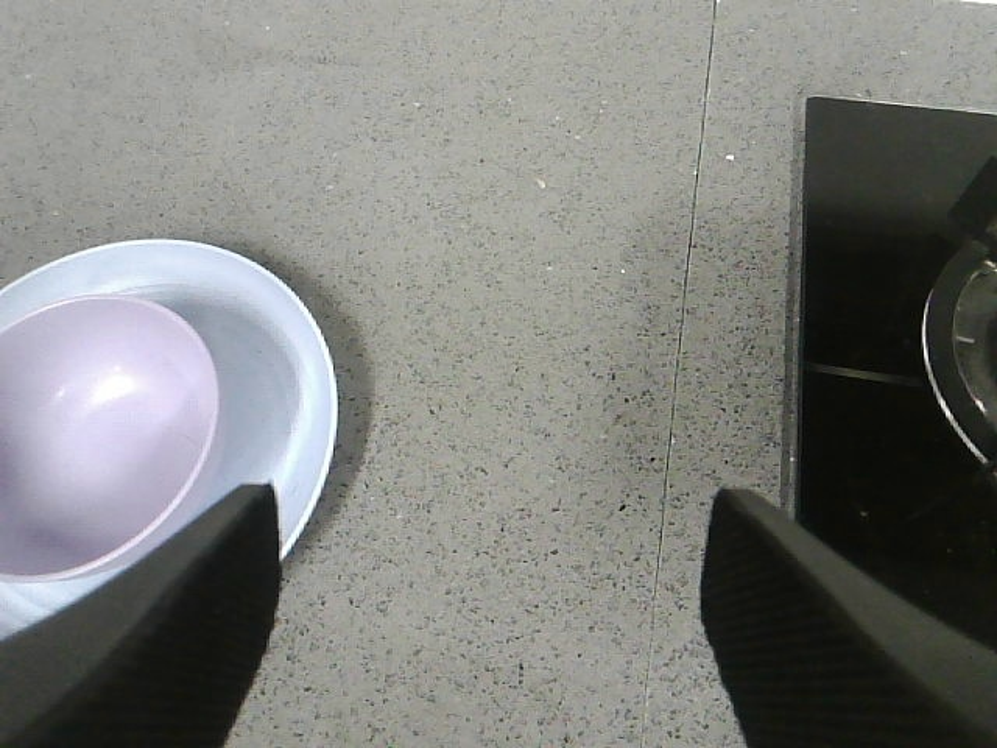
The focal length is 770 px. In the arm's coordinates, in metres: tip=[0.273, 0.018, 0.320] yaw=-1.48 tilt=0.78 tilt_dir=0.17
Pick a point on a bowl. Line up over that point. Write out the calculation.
Bowl: pixel (109, 381)
Where the gripper would land: (530, 636)
Gap right in the picture ≈ -0.219 m
Gap up in the picture ≈ 0.124 m
Picture right, in the arm's axes = (cos(yaw), sin(yaw)) = (cos(-1.48), sin(-1.48)) = (0.091, -0.996)
Picture up, in the arm's axes = (-sin(yaw), cos(yaw)) = (0.996, 0.091)
Move = gap right * picture right + gap up * picture up = -0.219 * (0.091, -0.996) + 0.124 * (0.996, 0.091) = (0.104, 0.229) m
New position = tip + move = (0.273, 0.018) + (0.104, 0.229) = (0.377, 0.247) m
Distance to move = sqrt(0.104^2 + 0.229^2) = 0.252 m
Already lined up (within 0.02 m)? 0.252 >= 0.02, so no
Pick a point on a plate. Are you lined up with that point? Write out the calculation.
Plate: pixel (265, 342)
Where the gripper would land: (530, 636)
Gap right in the picture ≈ -0.139 m
Gap up in the picture ≈ 0.145 m
Picture right, in the arm's axes = (cos(yaw), sin(yaw)) = (cos(-1.48), sin(-1.48)) = (0.091, -0.996)
Picture up, in the arm's axes = (-sin(yaw), cos(yaw)) = (0.996, 0.091)
Move = gap right * picture right + gap up * picture up = -0.139 * (0.091, -0.996) + 0.145 * (0.996, 0.091) = (0.132, 0.152) m
New position = tip + move = (0.273, 0.018) + (0.132, 0.152) = (0.405, 0.170) m
Distance to move = sqrt(0.132^2 + 0.152^2) = 0.201 m
Lined up (within 0.02 m)? 0.201 >= 0.02, so no
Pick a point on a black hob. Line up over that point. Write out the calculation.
Black hob: pixel (894, 494)
Where the gripper would land: (530, 636)
Gap right in the picture ≈ 0.171 m
Gap up in the picture ≈ 0.065 m
Picture right, in the arm's axes = (cos(yaw), sin(yaw)) = (cos(-1.48), sin(-1.48)) = (0.091, -0.996)
Picture up, in the arm's axes = (-sin(yaw), cos(yaw)) = (0.996, 0.091)
Move = gap right * picture right + gap up * picture up = 0.171 * (0.091, -0.996) + 0.065 * (0.996, 0.091) = (0.080, -0.164) m
New position = tip + move = (0.273, 0.018) + (0.080, -0.164) = (0.353, -0.146) m
Distance to move = sqrt(0.080^2 + (-0.164)^2) = 0.182 m
Already lined up (within 0.02 m)? 0.182 >= 0.02, so no
